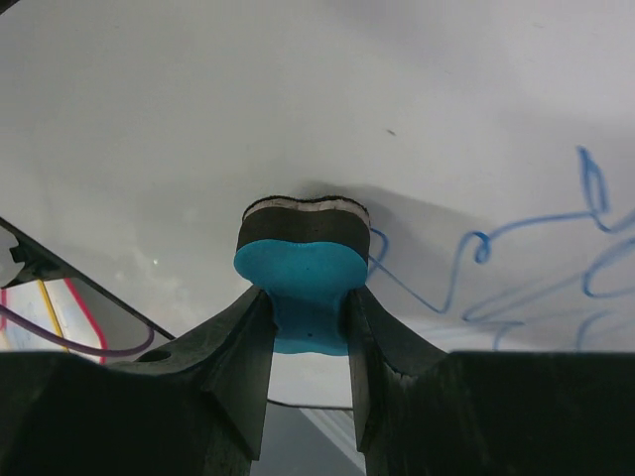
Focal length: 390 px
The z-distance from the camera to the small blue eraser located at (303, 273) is 4.6 in.
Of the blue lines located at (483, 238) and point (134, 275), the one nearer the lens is the blue lines located at (483, 238).
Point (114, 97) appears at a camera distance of 5.5 in.
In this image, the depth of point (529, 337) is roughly 7.7 in.
